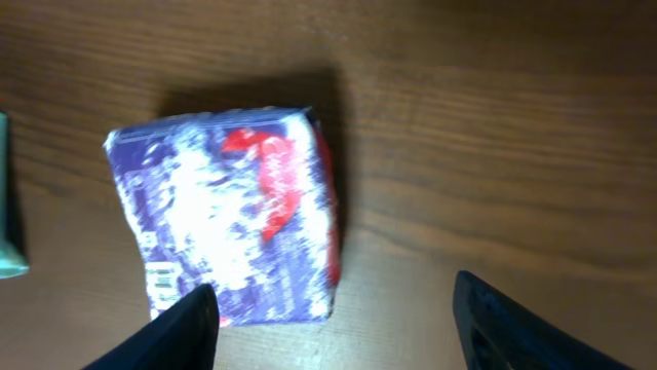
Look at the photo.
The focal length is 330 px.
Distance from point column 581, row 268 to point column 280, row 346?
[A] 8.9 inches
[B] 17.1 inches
[A]
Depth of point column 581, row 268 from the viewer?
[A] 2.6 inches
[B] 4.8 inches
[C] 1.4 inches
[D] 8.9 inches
[D]
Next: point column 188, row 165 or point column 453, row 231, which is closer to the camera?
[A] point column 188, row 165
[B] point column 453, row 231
[A]
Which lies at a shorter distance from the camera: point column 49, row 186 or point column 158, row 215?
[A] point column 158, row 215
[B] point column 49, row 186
[A]
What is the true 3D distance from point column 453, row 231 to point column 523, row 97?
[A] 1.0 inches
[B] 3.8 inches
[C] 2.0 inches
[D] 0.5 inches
[B]
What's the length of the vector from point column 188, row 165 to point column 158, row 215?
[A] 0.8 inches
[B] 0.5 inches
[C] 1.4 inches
[C]
